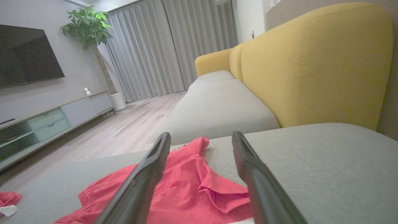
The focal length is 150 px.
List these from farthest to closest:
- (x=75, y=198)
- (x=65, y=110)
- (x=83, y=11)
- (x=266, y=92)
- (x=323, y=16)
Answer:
(x=83, y=11)
(x=65, y=110)
(x=266, y=92)
(x=323, y=16)
(x=75, y=198)

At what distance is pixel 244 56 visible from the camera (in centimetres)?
129.8

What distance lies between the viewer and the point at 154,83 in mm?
3924

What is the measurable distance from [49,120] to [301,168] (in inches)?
102.17

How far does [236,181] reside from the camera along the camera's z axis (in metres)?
0.281

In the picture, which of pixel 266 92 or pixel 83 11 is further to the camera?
pixel 83 11

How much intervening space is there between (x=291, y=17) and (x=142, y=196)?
1.409m

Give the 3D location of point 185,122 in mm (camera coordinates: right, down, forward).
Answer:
(-65, -7, 721)

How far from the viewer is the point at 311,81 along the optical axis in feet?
1.580

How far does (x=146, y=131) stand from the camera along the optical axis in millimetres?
1763

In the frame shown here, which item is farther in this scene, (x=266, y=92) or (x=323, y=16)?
(x=266, y=92)

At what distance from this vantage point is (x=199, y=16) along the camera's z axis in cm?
328.5

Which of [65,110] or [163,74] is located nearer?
[65,110]

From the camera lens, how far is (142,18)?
337.7cm

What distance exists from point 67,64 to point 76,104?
92.0 centimetres

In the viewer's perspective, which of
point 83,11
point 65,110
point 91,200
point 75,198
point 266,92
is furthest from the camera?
point 83,11

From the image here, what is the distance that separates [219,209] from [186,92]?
360.3 centimetres

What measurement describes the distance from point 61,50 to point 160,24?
198.0cm

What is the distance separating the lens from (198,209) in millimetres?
222

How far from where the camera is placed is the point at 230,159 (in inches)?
13.65

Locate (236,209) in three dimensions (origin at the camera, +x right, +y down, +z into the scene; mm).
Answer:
(54, 121, 216)

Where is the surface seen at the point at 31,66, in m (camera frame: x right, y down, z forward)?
(-2.261, -0.777, 1.944)

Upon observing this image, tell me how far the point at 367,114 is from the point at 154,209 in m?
0.715
